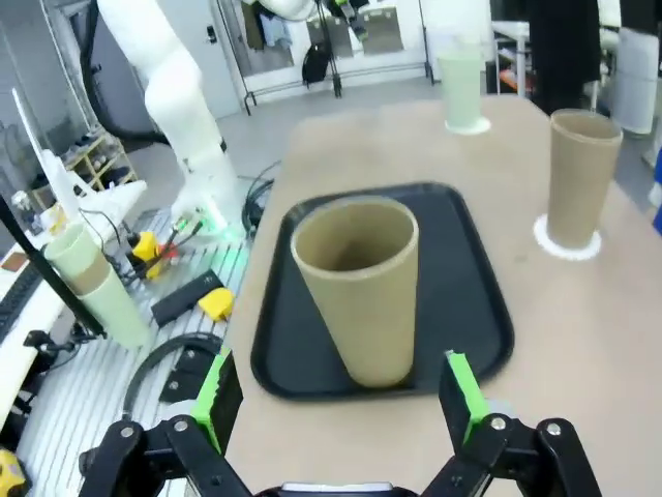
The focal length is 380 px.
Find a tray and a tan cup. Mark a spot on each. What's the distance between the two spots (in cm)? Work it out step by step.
Tray: at (462, 316), depth ≈ 37.0 cm
Tan cup: at (355, 245), depth ≈ 30.0 cm
Difference across the image ≈ 13.5 cm
Depth difference = 37.0 - 30.0 = 7.0 cm
Distance = √(difference across the image² + depth difference²) = √(13.5² + 7.0²) = 15.2 cm
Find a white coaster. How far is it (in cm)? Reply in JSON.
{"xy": [571, 254], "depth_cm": 39.8}
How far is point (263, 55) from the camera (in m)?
3.42
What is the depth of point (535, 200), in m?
0.49
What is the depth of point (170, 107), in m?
0.61
